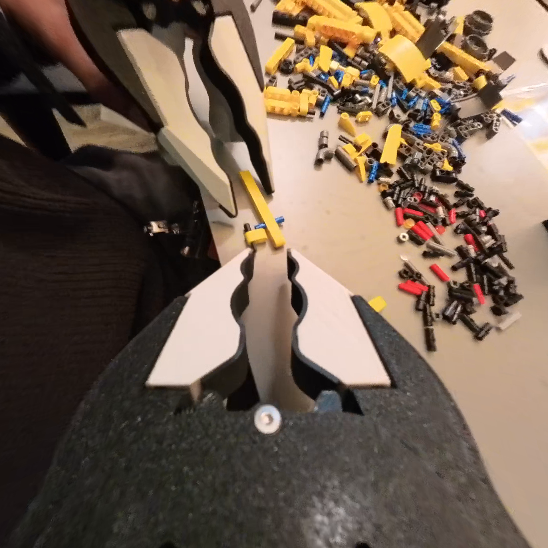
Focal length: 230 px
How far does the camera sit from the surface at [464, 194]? About 20.9 cm
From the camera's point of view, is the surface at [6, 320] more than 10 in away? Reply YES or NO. NO
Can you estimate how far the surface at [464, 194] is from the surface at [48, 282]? About 33.0 cm
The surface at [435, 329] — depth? About 16.8 cm
